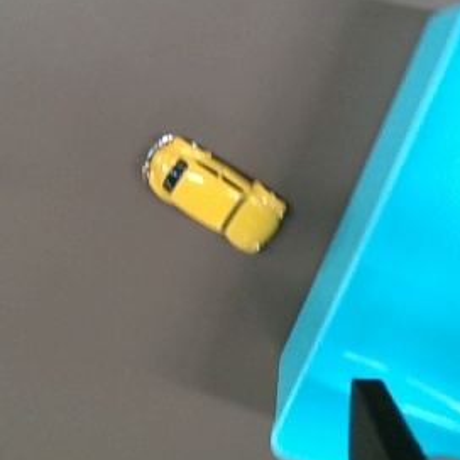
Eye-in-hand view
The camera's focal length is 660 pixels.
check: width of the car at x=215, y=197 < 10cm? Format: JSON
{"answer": true}
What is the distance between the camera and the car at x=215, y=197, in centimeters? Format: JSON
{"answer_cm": 45.9}
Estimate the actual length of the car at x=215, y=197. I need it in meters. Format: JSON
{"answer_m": 0.109}
